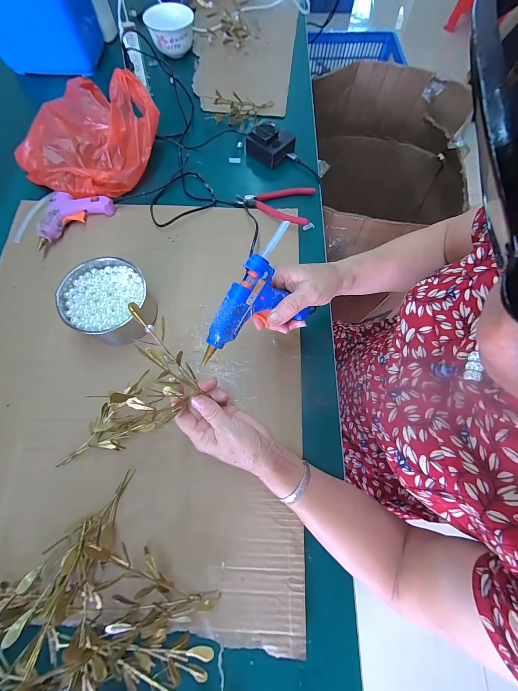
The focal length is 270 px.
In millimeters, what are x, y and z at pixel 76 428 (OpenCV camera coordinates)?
(-250, 114, 369)

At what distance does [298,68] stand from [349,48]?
1.02m

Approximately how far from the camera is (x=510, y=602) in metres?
0.18

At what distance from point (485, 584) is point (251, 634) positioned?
0.26m

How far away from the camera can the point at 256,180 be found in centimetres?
57.4

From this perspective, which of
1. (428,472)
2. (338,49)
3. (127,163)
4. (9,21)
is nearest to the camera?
(428,472)

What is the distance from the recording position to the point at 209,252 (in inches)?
18.99

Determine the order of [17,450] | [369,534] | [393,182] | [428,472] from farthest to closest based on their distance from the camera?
[393,182] > [17,450] > [369,534] > [428,472]

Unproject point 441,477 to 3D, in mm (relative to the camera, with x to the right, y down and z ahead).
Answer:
(154, 111, 227)

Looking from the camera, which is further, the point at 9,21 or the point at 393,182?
the point at 393,182

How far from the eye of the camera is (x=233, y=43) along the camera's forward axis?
0.69 metres

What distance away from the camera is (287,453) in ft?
1.11

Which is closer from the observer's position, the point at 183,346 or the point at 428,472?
the point at 428,472

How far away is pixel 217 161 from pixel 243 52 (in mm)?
377

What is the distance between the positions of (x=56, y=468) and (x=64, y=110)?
0.62m

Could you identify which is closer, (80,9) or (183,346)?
(183,346)

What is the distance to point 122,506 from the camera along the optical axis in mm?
344

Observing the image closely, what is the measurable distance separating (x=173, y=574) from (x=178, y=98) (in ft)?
2.97

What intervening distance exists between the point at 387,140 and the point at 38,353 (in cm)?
113.2

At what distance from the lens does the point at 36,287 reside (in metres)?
0.46

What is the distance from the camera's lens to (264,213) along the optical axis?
1.645 feet

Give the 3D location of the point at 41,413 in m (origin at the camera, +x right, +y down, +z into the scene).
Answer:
(-0.311, 0.096, 0.385)

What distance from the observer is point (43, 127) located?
48.6cm
